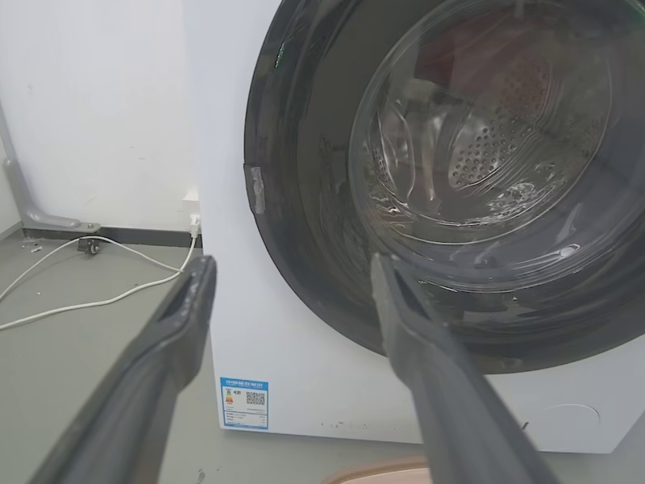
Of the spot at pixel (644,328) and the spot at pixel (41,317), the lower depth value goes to the spot at pixel (644,328).
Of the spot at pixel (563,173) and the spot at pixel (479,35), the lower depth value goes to the spot at pixel (479,35).
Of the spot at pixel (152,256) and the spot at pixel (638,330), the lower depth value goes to the spot at pixel (638,330).
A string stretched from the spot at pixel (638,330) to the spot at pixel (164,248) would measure 1.137 meters.
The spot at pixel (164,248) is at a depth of 1.207 meters.
